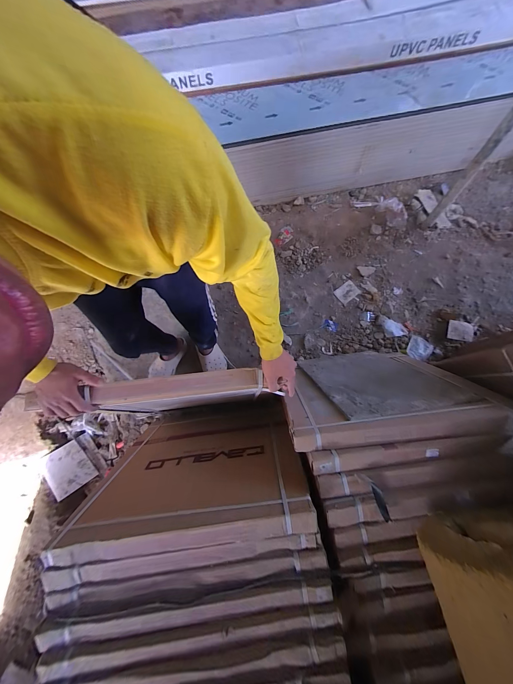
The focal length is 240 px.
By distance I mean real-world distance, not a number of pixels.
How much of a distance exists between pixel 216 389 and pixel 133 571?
448 millimetres

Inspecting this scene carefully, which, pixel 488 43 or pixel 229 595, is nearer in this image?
pixel 229 595

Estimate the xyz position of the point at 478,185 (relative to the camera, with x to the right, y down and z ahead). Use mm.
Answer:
(1328, -935, 1459)

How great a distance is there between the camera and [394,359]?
3.516 ft

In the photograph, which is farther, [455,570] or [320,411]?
[320,411]

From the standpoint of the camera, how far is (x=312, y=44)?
1.100m

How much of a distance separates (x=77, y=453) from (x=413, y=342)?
1807mm

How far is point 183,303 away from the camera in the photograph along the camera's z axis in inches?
29.77

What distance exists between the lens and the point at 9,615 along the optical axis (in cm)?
106.8

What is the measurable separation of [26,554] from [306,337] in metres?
1.649

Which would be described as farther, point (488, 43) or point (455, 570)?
point (488, 43)

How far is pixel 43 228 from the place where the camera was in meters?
0.147

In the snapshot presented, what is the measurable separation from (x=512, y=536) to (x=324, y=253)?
1.265m

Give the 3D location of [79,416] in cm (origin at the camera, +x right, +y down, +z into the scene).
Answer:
(-94.8, 40.1, 130.5)

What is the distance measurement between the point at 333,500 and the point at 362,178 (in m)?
1.578

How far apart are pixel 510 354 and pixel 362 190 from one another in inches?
47.69

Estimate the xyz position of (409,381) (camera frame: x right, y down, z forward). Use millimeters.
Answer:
(526, 137, 835)

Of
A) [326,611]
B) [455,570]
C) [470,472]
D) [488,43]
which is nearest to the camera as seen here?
[455,570]

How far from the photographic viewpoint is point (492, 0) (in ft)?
3.909

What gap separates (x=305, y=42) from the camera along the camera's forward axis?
109.6 centimetres

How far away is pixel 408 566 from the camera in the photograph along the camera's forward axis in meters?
0.535

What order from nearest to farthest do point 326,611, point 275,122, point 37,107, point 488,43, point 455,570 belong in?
point 37,107
point 455,570
point 326,611
point 275,122
point 488,43

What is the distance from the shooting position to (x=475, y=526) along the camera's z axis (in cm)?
46.5
